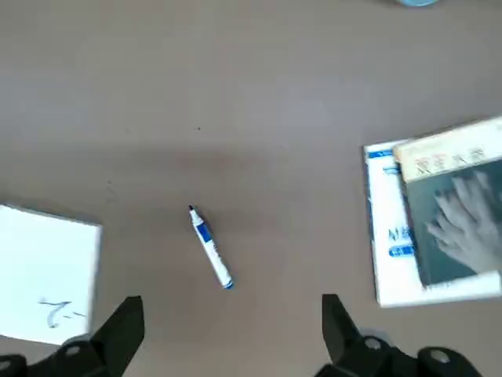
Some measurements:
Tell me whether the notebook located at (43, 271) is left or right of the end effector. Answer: left
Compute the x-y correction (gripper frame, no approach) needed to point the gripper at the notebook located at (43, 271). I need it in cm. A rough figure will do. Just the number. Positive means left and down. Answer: (+31, +10)
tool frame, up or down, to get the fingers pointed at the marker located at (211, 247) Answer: down
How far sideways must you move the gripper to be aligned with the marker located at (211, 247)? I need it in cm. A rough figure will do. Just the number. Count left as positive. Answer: +5
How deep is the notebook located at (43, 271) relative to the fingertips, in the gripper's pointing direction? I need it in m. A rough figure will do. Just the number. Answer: 0.29
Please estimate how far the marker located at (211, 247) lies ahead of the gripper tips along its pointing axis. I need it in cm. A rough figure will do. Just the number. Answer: 28
